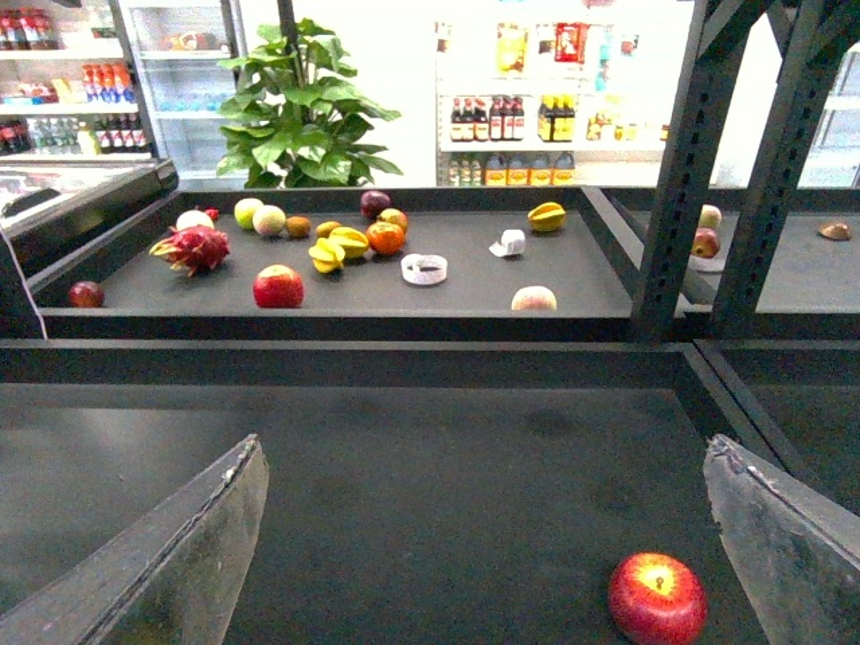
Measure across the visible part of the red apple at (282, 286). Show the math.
Physical size ~ 9.1 cm
Opposite edges: (253, 286), (303, 286)
Apparent size = 303 - 253 = 50 px
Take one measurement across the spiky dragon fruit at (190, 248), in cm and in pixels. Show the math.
Physical size ~ 11.4 cm
Opposite edges: (177, 269), (205, 227)
Apparent size = sqrt((205 - 177)**2 + (269 - 227)**2) = 50 px
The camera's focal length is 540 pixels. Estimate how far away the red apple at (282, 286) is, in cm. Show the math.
Depth = focal length * physical size / apparent size = 540 * 9.1 / 50 = 98.3 cm
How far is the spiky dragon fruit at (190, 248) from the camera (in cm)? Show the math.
Depth = focal length * physical size / apparent size = 540 * 11.4 / 50 = 123.1 cm
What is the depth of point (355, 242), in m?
1.21
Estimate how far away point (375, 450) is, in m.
0.71
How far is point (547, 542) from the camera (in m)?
0.58
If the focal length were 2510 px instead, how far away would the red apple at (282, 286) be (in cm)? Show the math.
Depth = focal length * physical size / apparent size = 2510 * 9.1 / 50 = 456.8 cm
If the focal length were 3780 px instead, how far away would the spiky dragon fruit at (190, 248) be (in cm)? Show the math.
Depth = focal length * physical size / apparent size = 3780 * 11.4 / 50 = 861.8 cm
